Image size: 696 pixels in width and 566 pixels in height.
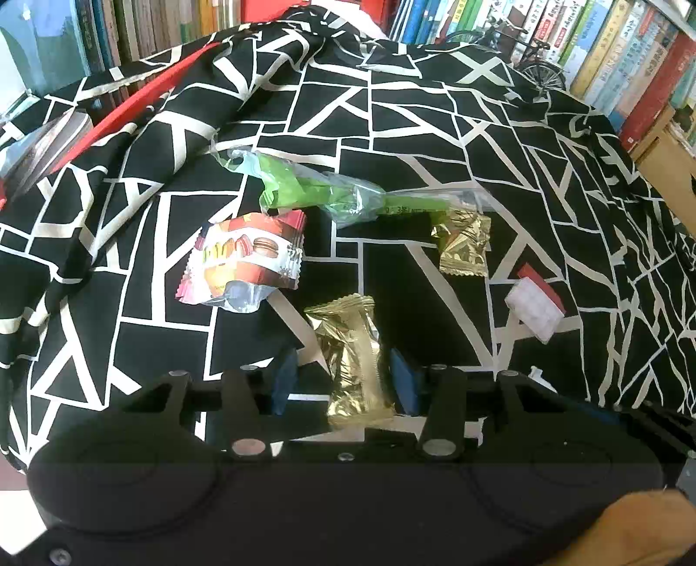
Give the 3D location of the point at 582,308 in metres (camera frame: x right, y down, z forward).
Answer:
(0.182, 0.026, 0.202)

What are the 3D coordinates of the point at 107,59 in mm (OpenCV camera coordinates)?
(-230, -208, 195)

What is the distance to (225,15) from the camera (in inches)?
12.51

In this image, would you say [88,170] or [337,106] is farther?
[337,106]

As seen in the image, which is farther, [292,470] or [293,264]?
[293,264]

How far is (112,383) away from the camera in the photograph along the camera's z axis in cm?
15.3

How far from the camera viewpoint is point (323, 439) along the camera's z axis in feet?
0.512

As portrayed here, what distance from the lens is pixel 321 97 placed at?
0.272 meters

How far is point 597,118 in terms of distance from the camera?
0.940ft

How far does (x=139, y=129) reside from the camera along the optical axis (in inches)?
7.73

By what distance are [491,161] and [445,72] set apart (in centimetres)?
13.8

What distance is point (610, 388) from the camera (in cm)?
17.6

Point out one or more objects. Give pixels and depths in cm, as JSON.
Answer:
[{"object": "crinkled gold foil wrapper", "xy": [355, 361], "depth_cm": 14.9}]

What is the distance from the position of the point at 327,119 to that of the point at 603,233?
282mm

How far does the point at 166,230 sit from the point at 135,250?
0.089ft

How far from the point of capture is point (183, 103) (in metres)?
0.202

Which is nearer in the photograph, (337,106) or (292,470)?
(292,470)

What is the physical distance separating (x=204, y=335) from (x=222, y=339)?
0.012m
